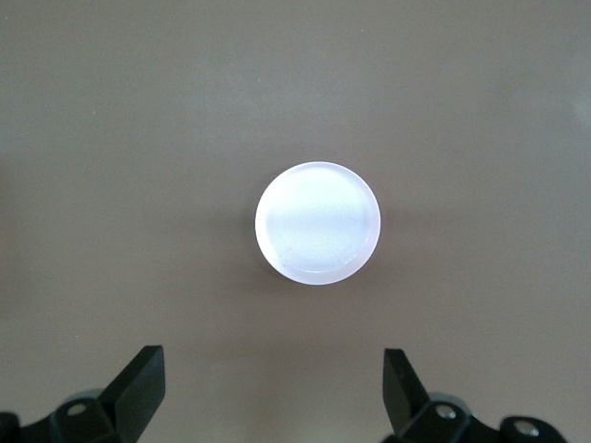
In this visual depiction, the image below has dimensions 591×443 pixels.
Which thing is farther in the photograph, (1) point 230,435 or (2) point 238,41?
(1) point 230,435

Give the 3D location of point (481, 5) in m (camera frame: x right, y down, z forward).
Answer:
(0.261, -0.304, 0.515)

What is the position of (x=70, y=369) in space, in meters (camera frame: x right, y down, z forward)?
(-0.364, 0.239, 0.606)

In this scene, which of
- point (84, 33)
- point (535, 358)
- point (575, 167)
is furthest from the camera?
point (535, 358)

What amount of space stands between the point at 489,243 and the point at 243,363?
435 mm

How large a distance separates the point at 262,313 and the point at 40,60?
0.48 m

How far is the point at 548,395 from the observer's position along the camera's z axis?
0.62 meters

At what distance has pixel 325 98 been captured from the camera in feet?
1.76

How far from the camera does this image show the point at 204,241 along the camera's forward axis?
1.875ft

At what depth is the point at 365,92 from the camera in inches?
21.05

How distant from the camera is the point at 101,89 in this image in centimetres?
52.9

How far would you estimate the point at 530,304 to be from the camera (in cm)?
59.6

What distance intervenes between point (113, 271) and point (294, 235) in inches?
11.19

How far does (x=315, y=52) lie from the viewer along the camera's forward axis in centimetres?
52.4

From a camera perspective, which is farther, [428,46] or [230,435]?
[230,435]

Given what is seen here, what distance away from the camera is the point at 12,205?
0.56 meters

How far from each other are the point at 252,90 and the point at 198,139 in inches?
4.14

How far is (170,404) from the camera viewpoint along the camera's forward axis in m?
0.62

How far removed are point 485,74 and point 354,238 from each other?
30.4 centimetres

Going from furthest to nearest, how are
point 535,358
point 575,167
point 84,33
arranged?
point 535,358, point 575,167, point 84,33

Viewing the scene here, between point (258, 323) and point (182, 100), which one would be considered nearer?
point (182, 100)

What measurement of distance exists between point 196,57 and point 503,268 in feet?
1.85

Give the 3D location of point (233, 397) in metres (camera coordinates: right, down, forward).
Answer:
(-0.103, 0.291, 0.618)
